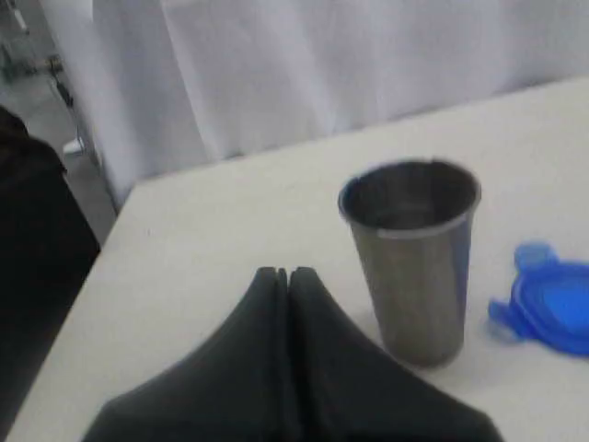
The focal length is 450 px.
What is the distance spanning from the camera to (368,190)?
1.066ft

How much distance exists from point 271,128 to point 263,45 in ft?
0.39

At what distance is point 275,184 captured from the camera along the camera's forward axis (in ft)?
2.02

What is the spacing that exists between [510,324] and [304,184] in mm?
317

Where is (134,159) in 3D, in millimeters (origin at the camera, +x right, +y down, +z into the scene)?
(-242, -62, 698)

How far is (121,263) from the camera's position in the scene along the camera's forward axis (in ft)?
1.75

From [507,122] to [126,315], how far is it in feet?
1.72

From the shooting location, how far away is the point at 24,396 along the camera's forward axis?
1.285 ft

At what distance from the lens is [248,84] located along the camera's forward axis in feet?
2.12

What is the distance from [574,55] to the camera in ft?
2.13

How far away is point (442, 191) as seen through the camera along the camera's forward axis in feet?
1.03

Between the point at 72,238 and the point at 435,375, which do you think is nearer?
the point at 435,375

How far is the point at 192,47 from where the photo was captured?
0.62 meters

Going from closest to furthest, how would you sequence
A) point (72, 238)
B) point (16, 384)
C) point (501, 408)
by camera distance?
point (501, 408) → point (16, 384) → point (72, 238)

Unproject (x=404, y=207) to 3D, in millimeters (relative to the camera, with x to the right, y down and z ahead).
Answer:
(82, 5, 333)

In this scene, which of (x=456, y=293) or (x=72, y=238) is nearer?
(x=456, y=293)

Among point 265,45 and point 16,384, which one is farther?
point 265,45

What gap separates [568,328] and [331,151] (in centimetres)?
39.8

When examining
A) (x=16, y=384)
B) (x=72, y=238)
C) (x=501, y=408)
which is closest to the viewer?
(x=501, y=408)

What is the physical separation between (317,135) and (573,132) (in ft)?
1.09

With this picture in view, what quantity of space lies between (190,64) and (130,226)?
0.776 feet

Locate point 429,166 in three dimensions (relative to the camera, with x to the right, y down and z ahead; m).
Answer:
(0.094, -0.024, 0.314)

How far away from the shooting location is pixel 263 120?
67.4cm
